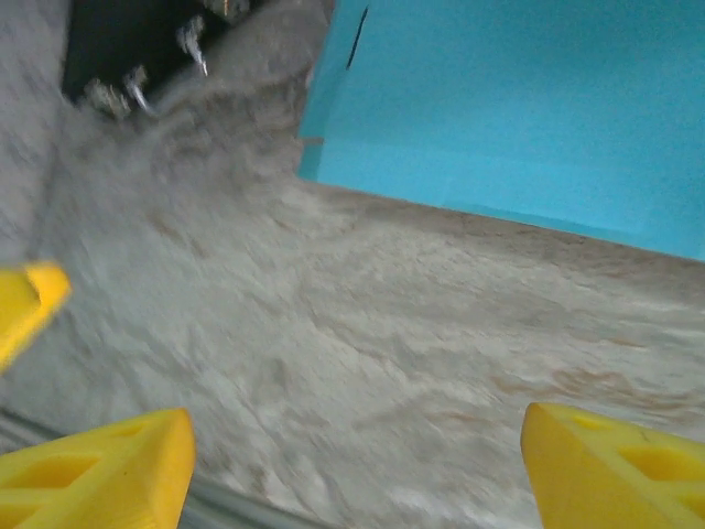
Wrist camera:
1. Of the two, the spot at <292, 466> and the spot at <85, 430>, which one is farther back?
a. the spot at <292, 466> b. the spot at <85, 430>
b.
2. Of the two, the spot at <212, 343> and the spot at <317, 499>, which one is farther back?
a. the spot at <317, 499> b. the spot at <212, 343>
b.
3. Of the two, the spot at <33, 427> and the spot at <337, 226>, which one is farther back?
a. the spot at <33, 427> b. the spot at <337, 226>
a.
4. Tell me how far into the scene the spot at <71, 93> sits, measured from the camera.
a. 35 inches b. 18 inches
b.
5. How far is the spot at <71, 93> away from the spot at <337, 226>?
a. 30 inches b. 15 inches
b.
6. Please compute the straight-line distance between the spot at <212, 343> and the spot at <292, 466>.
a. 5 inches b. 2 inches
a.
